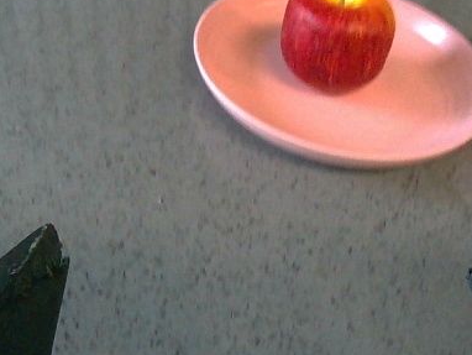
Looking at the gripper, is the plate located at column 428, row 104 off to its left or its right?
It's right for the plate located at column 428, row 104.

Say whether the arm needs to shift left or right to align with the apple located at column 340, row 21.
Should be right.

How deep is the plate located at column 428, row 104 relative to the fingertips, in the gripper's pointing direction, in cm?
That'd be 20.7 centimeters.

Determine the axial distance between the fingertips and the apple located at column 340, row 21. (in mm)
Around 193 millimeters forward.

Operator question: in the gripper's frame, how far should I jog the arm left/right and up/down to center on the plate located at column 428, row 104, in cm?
Move 13.0 centimeters right and 7.8 centimeters down.

